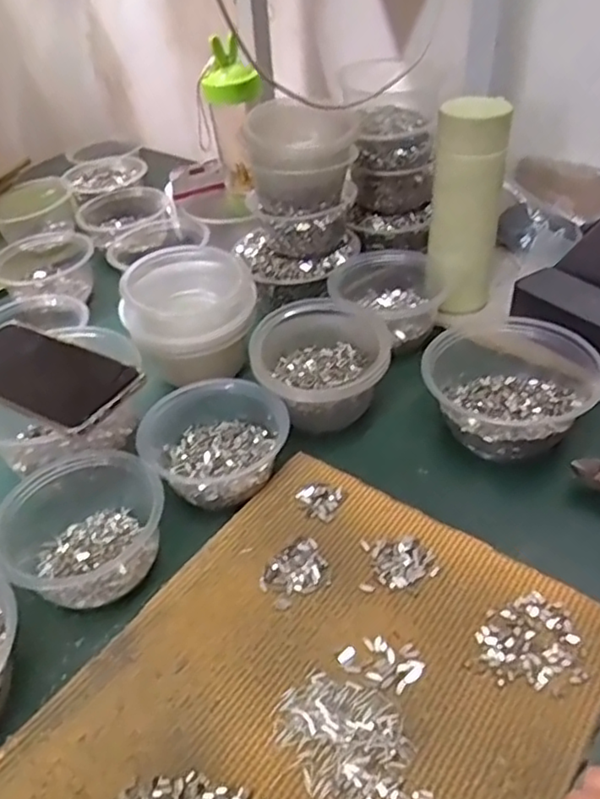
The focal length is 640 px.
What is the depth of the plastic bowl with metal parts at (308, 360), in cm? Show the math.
Opposite edges: (248, 356), (391, 356)
True span ~ 12.6 cm
Apparent span = 391 - 248 = 143 px
Distance = focal length * true span / apparent span = 640 * 12.6 / 143 = 56.4 cm
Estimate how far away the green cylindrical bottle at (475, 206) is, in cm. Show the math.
Opposite edges: (478, 96), (449, 314)
True span ~ 21.7 cm
Apparent span = sqrt((478 - 449)**2 + (314 - 96)**2) = 220 px
Distance = focal length * true span / apparent span = 640 * 21.7 / 220 = 63.1 cm
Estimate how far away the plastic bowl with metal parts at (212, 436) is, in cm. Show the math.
Opposite edges: (135, 436), (288, 436)
True span ~ 12.3 cm
Apparent span = 288 - 135 = 153 px
Distance = focal length * true span / apparent span = 640 * 12.3 / 153 = 51.5 cm
